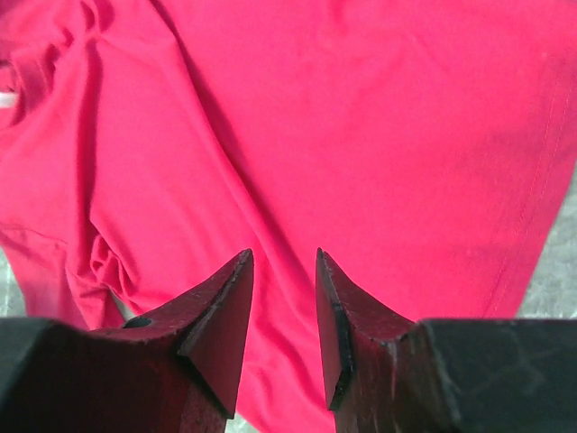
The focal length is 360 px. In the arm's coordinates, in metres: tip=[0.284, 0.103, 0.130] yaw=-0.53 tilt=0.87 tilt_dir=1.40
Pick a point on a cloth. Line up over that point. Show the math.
Cloth: at (395, 135)
Going straight down, the gripper lands at: (353, 227)
Gap right in the picture ≈ 0.028 m
Gap up in the picture ≈ 0.064 m
Picture right, in the arm's axes = (cos(yaw), sin(yaw)) = (cos(-0.53), sin(-0.53)) = (0.863, -0.506)
Picture up, in the arm's axes = (-sin(yaw), cos(yaw)) = (0.506, 0.863)
Move = gap right × picture right + gap up × picture up = 0.028 × (0.863, -0.506) + 0.064 × (0.506, 0.863) = (0.057, 0.041) m
Target = tip + move = (0.284, 0.103) + (0.057, 0.041) = (0.341, 0.144) m
Length of the move = √(0.057² + 0.041²) = 0.070 m
Lined up before moving (within 0.02 m)? 0.070 ≥ 0.02, so no
